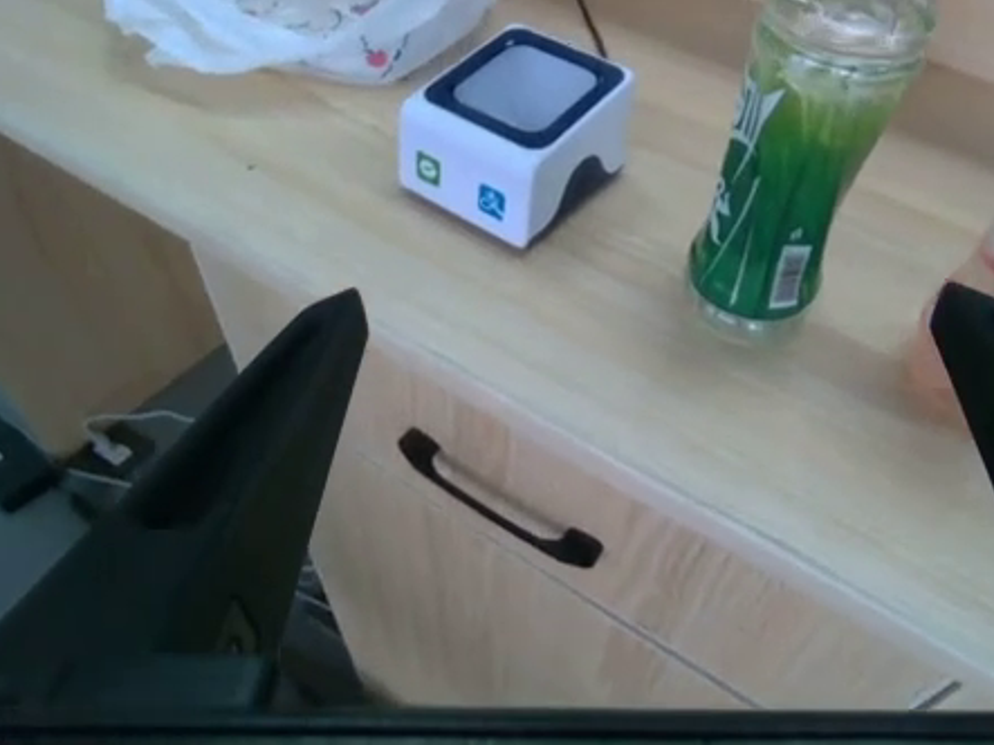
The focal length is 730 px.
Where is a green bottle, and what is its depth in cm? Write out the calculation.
Position in the image: (806, 140)
Endpoints: (738, 106), (873, 146)
Size in the image = √((873 - 738)² + (146 - 106)²) = 141 px
Actual size ≈ 5.9 cm
Depth = focal length × actual size / size in the image = 730 × 5.9 / 141 = 30.5 cm
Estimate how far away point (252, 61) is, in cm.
50.0
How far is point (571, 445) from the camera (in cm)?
36.6
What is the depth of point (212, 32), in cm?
52.4
